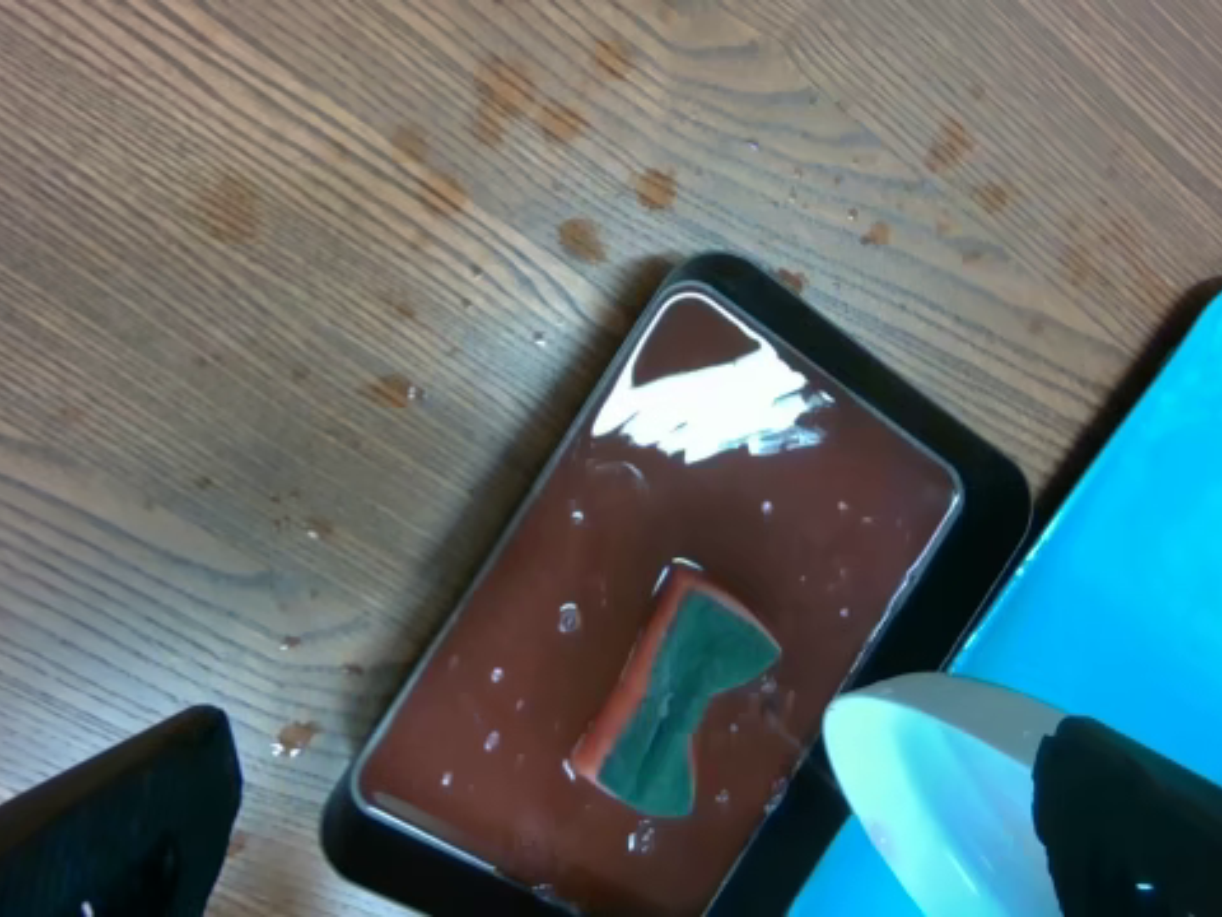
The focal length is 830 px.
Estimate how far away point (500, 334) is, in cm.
32.7
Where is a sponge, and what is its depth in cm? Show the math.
Location: (706, 648)
Edge pixels: (617, 799), (731, 600)
Apparent size = sqrt((731 - 617)^2 + (799 - 600)^2) = 229 px
True size: about 9.6 cm
Depth = focal length * true size / apparent size = 830 * 9.6 / 229 = 34.8 cm
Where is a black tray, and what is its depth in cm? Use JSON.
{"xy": [385, 857], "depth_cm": 32.3}
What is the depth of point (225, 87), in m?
0.295
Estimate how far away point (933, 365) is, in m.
0.372
